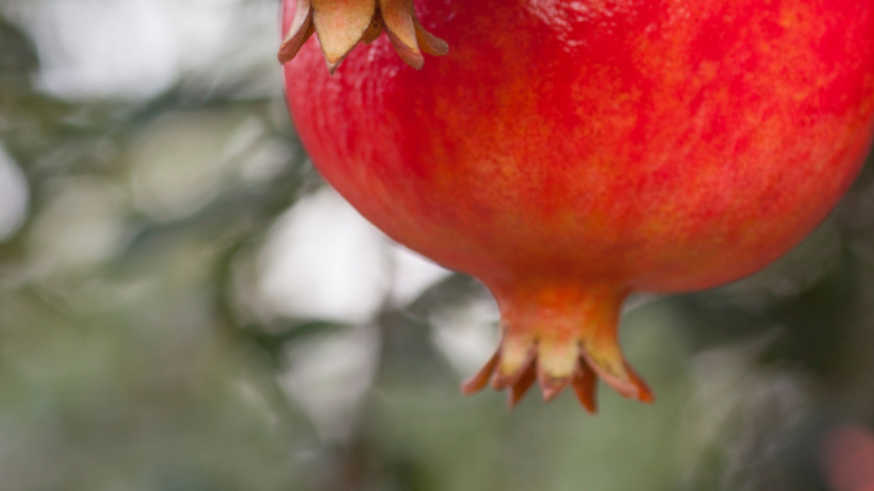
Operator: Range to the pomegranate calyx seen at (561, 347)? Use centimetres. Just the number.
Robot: 43.6
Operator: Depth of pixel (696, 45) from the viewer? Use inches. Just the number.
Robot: 16.2
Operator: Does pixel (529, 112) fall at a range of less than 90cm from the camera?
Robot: Yes
